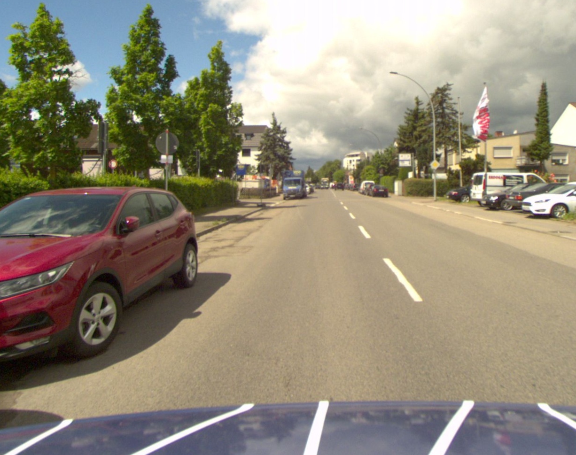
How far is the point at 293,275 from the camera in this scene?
808 cm

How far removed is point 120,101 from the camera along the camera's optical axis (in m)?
16.0

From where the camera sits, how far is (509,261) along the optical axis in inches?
332

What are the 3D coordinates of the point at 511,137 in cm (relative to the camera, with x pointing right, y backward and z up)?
(2583, -4655, 1029)

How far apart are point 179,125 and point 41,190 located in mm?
7350

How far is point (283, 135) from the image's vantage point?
6647 cm

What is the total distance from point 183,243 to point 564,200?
15.1 m

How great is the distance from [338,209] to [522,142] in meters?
33.3

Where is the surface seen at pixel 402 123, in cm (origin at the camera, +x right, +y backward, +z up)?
(1479, -5306, 1343)

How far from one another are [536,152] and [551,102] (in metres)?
5.35

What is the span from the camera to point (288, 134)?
68.0 metres

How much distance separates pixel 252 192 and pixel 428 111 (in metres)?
21.3

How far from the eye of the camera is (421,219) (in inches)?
718

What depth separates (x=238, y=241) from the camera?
1328cm

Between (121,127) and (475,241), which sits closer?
(475,241)

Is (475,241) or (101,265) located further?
(475,241)

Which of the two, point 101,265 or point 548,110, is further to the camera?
point 548,110

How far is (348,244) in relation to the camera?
1148 centimetres

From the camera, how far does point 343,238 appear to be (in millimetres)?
12781

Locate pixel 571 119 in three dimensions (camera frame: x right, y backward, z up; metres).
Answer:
(39.13, -54.86, 14.78)

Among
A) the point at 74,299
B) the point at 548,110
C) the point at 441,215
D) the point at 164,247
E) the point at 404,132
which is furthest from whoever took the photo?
the point at 404,132

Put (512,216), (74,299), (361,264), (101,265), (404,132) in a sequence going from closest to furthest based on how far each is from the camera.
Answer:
(74,299)
(101,265)
(361,264)
(512,216)
(404,132)

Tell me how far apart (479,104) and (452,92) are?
1931 centimetres
